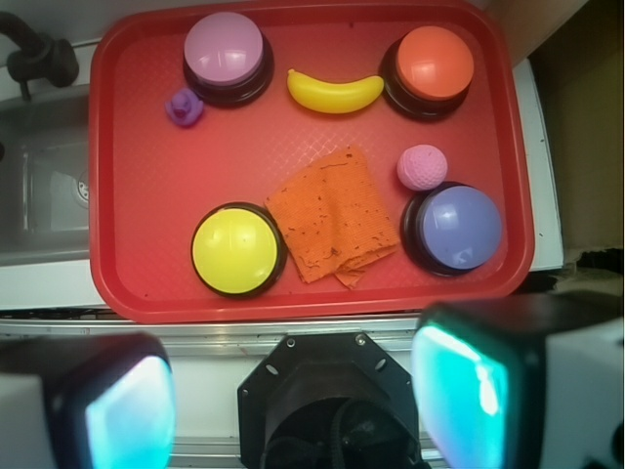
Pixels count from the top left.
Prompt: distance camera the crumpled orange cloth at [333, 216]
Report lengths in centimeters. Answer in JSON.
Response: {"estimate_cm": 28.3}

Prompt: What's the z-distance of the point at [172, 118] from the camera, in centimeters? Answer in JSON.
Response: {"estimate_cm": 30.3}

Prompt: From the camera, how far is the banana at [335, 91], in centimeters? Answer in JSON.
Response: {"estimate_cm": 28.5}

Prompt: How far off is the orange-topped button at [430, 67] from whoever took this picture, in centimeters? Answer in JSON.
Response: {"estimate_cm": 27.3}

